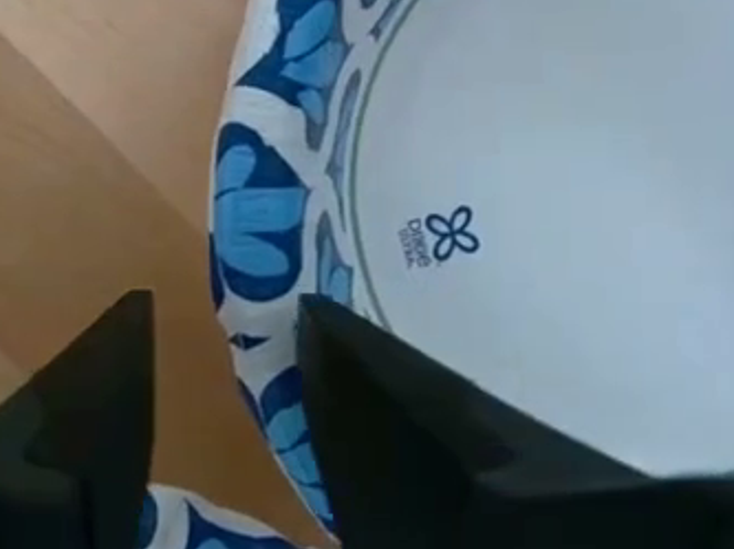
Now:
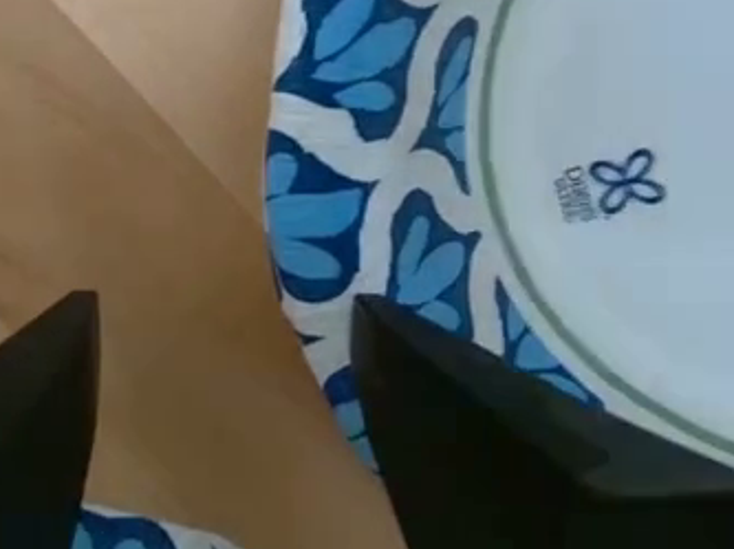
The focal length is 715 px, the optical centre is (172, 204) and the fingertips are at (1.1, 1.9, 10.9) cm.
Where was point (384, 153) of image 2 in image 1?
[314, 165]
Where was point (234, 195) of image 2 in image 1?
[178, 209]
